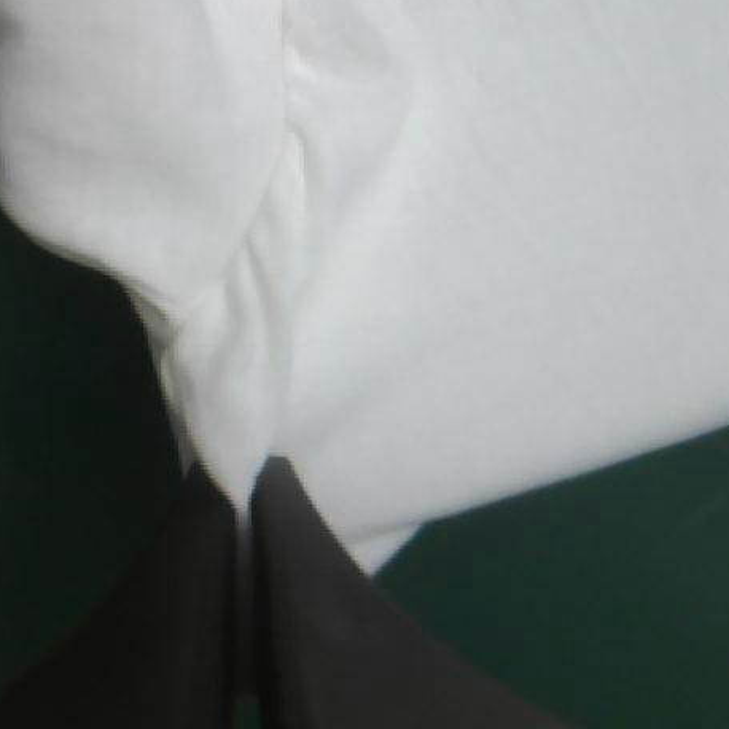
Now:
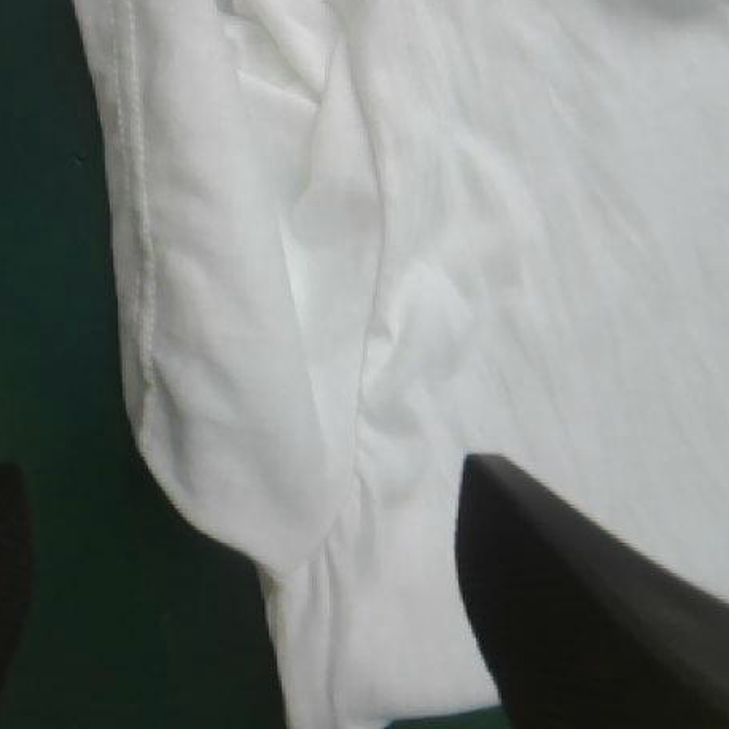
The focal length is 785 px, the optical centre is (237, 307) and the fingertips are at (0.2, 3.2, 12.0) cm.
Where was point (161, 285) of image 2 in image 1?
out of view
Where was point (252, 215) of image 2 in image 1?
out of view
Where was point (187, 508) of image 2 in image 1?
[8, 198]
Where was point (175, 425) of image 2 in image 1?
out of view
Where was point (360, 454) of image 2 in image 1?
[294, 99]
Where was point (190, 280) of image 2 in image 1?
out of view
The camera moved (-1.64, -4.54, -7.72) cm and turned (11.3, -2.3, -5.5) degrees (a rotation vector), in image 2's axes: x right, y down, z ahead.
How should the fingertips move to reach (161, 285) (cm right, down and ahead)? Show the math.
Match in image 1: out of view, so can't triangulate
Depth: about 19.2 cm
Right of the camera = (x - centre x) * depth / focal length = (161 - 237) * 19.2 / 785 = -1.9 cm
Down from the camera = (y - centre y) * depth / focal length = (285 - 307) * 19.2 / 785 = -0.5 cm
Offset = (right, down, depth) - fingertips = (-1.9, -0.5, 19.2) - (0.2, 3.2, 12.0) = (-2.1, -3.7, 7.2) cm
Between the fingers? no
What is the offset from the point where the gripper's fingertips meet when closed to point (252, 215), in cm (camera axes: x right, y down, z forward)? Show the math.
Match in image 1: out of view, so can't triangulate
Depth: about 19.1 cm
Right of the camera = (x - centre x) * depth / focal length = (252 - 237) * 19.1 / 785 = 0.4 cm
Down from the camera = (y - centre y) * depth / focal length = (215 - 307) * 19.1 / 785 = -2.2 cm
Offset = (right, down, depth) - fingertips = (0.4, -2.2, 19.1) - (0.2, 3.2, 12.0) = (0.2, -5.4, 7.1) cm
Between the fingers? no
